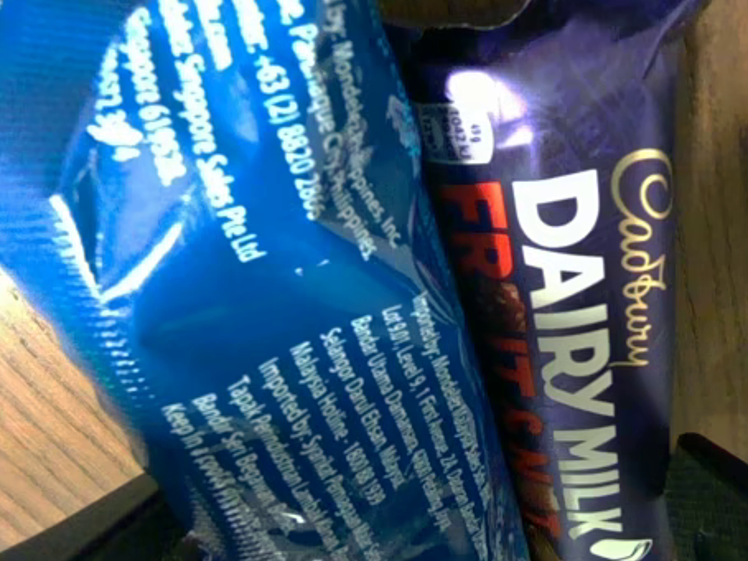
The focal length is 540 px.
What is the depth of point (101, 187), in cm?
4.6
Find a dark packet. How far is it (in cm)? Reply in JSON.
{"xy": [541, 91], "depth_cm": 6.0}
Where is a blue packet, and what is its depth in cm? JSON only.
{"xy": [168, 124], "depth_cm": 4.5}
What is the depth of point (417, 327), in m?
0.061
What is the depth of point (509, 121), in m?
0.061
